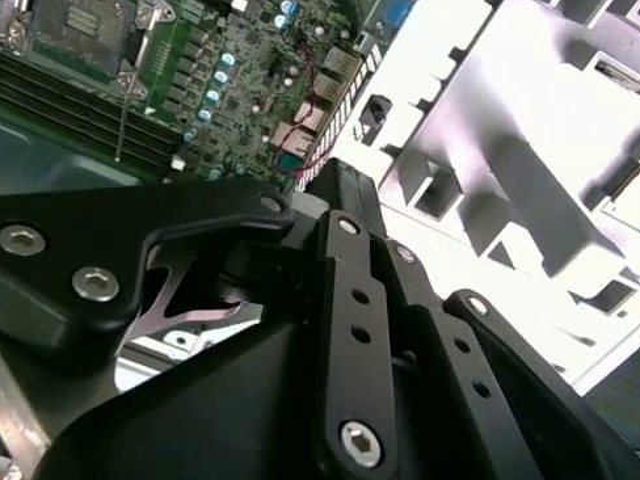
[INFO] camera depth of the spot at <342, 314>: 8.9 centimeters.
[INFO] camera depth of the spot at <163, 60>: 32.8 centimeters.
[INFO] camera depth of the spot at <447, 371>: 8.9 centimeters.
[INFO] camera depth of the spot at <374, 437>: 6.9 centimeters.
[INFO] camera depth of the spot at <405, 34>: 17.8 centimeters.
